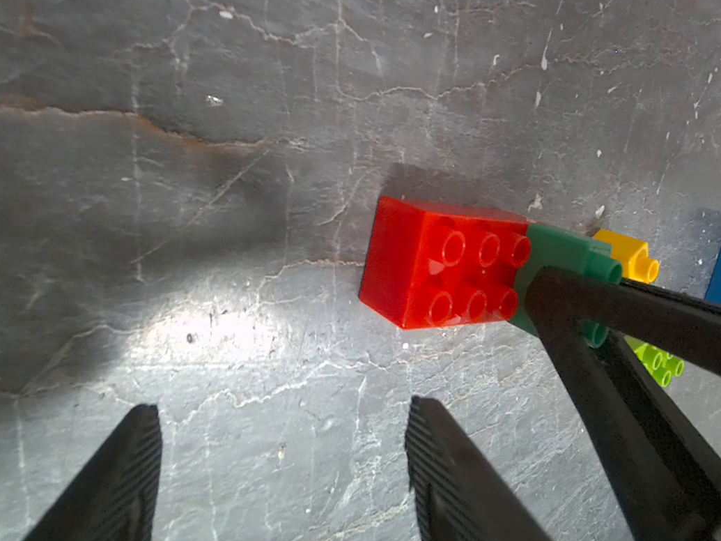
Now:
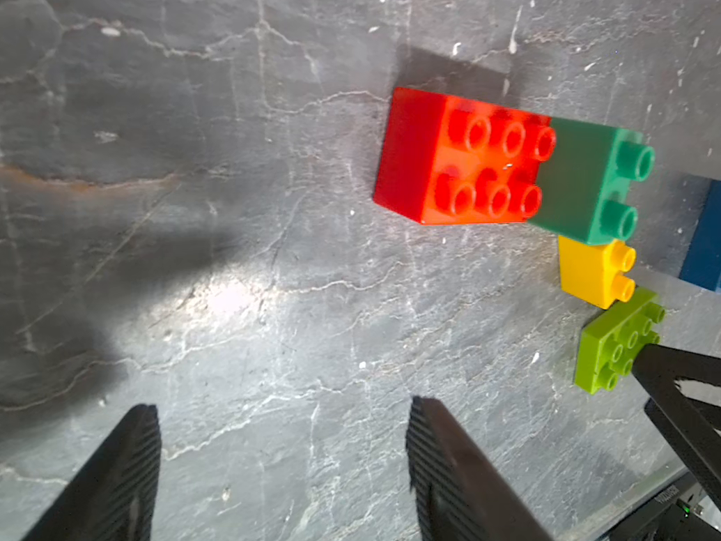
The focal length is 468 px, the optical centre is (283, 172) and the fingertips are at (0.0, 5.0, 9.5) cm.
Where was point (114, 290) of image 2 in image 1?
[208, 237]
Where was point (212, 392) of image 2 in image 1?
[277, 348]
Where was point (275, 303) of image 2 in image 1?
[335, 272]
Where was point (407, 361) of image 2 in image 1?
[445, 350]
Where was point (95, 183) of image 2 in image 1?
[203, 139]
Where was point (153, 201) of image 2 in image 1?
[245, 162]
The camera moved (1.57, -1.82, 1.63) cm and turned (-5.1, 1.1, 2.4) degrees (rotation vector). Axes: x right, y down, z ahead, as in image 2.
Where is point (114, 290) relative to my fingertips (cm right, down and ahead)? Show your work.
In image 1: (208, 237)
Lens distortion: small
Without the rotation = (208, 237) rotated by (5.1, -1.1, -2.4) degrees = (201, 198)
Disparity in y = 198 - 290 = -92 px
Pixels from centre = 198 - 172 = 26 px
Depth = (focal length * move down - pixels from centre * move ahead) / disparity = (468 * (-1.82) - 26 * 1.63) / (-92) = (-851.76 - 42.38) / (-92) = -894.14 / (-92) = 9.7 cm
Right of the camera ≈ -3.5 cm
Down from the camera ≈ 2.3 cm
Offset = (right, down, depth) - fingertips = (-3.5, 2.3, 9.7) - (0.0, 5.0, 9.5) = (-3.5, -2.7, 0.2) cm
Would closing now pinch that exact spot? no
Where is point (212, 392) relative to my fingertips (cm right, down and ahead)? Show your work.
In image 1: (277, 348)
Lens distortion: small
Without the rotation = (277, 348) rotated by (5.1, -1.1, -2.4) degrees = (275, 302)
Disparity in y = 302 - 392 = -90 px
Pixels from centre = 302 - 172 = 130 px
Depth = (focal length * move down - pixels from centre * move ahead) / disparity = (468 * (-1.82) - 130 * 1.63) / (-90) = (-851.76 - 211.9) / (-90) = -1063.66 / (-90) = 11.8 cm
Right of the camera ≈ -1.8 cm
Down from the camera ≈ 5.2 cm
Offset = (right, down, depth) - fingertips = (-1.8, 5.2, 11.8) - (0.0, 5.0, 9.5) = (-1.8, 0.2, 2.3) cm
Would closing now pinch that exact spot? no
